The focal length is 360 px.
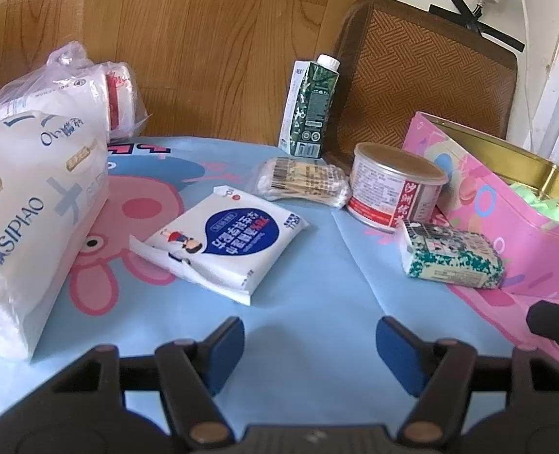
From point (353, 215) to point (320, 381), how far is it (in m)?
0.177

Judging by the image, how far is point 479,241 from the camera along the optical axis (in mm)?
248

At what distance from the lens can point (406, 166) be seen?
0.286 meters

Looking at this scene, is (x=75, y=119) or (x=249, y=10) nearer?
(x=75, y=119)

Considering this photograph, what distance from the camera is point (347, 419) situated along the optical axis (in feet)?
0.445

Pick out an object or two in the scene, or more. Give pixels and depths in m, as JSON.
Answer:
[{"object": "pink biscuit tin", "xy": [525, 222], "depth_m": 0.221}]

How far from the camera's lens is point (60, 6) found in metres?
0.333

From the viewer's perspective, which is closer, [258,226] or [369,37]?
[258,226]

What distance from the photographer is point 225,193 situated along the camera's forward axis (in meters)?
0.262

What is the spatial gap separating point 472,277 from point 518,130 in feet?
1.815

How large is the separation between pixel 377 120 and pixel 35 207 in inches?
18.15

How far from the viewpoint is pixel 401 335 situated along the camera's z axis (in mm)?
113

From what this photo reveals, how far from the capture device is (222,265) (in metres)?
0.193

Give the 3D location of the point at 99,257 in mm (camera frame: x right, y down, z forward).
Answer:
(-107, 17, 196)

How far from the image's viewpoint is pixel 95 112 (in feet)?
1.039

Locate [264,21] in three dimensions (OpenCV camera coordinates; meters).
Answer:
(-0.025, -0.266, 0.414)

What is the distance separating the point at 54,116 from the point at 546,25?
789 millimetres

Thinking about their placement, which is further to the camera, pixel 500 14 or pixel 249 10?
pixel 500 14
